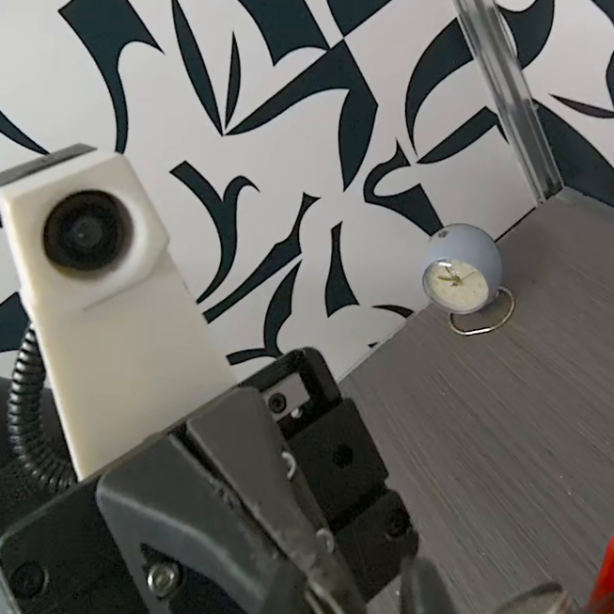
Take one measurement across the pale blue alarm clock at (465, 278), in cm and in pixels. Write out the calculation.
Real size ≈ 8.5 cm
Edges: (425, 291), (502, 267)
Size in the image = √((502 − 425)² + (291 − 267)²) = 81 px
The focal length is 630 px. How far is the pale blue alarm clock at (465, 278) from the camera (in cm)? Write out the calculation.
Distance from the camera = focal length × real size / size in the image = 630 × 8.5 / 81 = 66.1 cm
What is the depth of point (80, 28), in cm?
58.1
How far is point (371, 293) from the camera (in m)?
0.806
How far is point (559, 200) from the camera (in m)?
0.770
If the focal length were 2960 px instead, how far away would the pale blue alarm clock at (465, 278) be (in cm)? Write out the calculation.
Distance from the camera = focal length × real size / size in the image = 2960 × 8.5 / 81 = 310.6 cm
